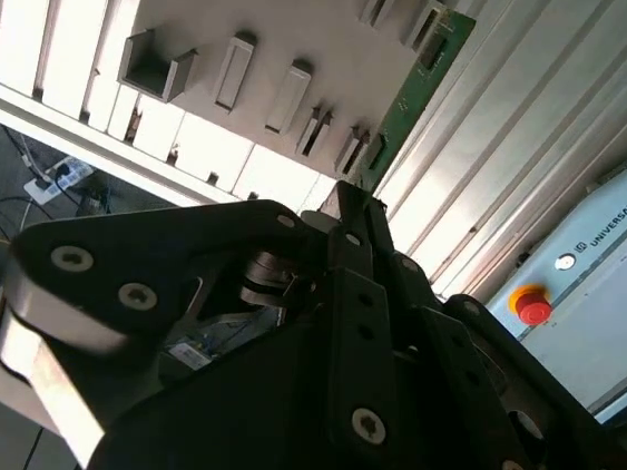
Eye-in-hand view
(1) From this vantage point, how far off is pixel column 300, row 309?
a: 26 cm
b: 12 cm
Solution: b
(2) Tell me how far into the scene pixel column 169, row 134 sits, measured from the camera.
a: 19 cm
b: 39 cm
Solution: b
(3) Please tell me the depth of pixel column 468, row 130 as seen from the camera.
a: 37 cm
b: 20 cm
c: 11 cm
Solution: a
(4) Tell me how far into the scene pixel column 214, row 372 sits, measured from the camera.
a: 7 cm
b: 2 cm
c: 3 cm
Solution: a
(5) Pixel column 95, row 140 and pixel column 284, row 461: which is further from the camera?
a: pixel column 95, row 140
b: pixel column 284, row 461
Solution: a
(6) Length of the straight line joining pixel column 284, row 461 and pixel column 300, row 309?
a: 6 cm
b: 22 cm
c: 11 cm
Solution: a
(7) Let me check the distance from pixel column 95, row 140 to pixel column 214, row 372.
a: 10 cm
b: 38 cm
c: 74 cm
d: 20 cm
Solution: b
(8) how far away is pixel column 11, row 221 from the camera in this shot
a: 47 cm
b: 82 cm
c: 144 cm
d: 27 cm
Solution: c
